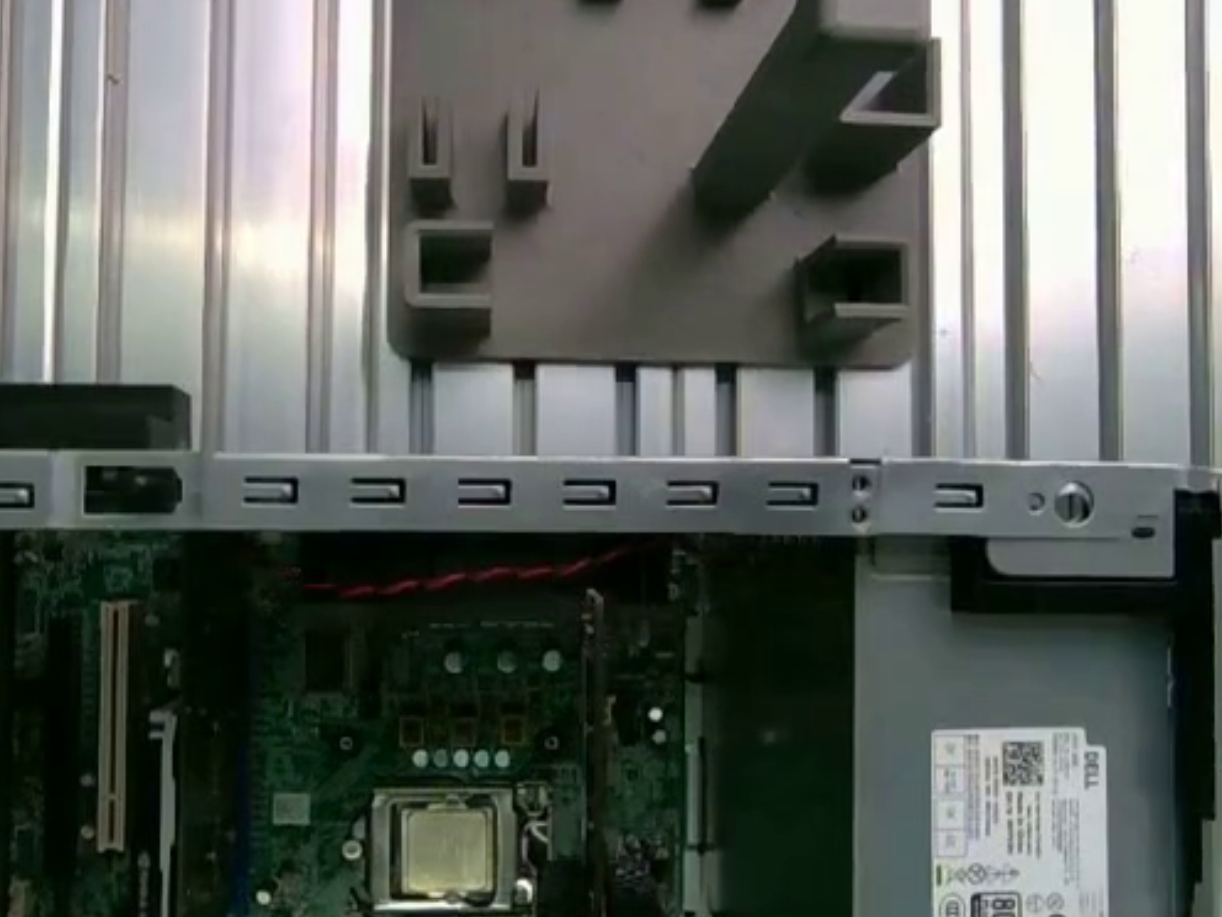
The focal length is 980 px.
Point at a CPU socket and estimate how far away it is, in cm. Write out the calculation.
Pixel: (442, 844)
Opposite edges: (370, 850), (516, 850)
Span in the image = 516 - 370 = 146 px
True span ~ 5.2 cm
Depth = focal length * true span / span in the image = 980 * 5.2 / 146 = 34.9 cm
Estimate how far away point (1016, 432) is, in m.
0.388
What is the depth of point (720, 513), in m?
0.209
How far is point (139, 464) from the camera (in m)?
0.199
